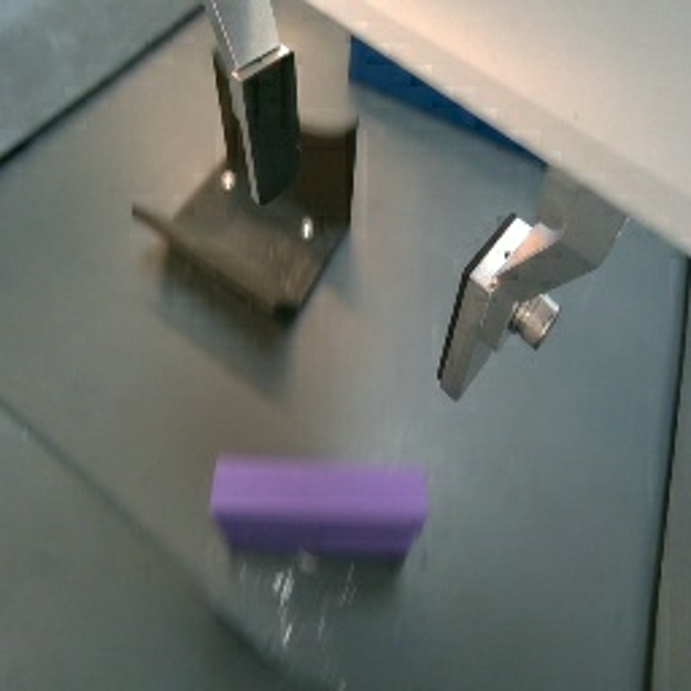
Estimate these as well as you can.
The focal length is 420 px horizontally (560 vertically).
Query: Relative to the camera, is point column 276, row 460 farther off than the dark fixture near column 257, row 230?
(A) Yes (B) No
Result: B
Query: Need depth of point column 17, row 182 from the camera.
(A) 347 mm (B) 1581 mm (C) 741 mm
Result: A
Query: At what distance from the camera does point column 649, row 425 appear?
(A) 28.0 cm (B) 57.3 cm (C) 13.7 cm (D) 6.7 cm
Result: A
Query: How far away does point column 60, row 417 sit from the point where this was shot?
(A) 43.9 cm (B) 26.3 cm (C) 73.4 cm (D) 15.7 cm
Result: B
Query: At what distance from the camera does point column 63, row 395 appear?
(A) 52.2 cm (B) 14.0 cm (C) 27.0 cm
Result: C
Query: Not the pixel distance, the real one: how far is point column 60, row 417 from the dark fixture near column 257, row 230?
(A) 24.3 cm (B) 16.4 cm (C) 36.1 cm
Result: B
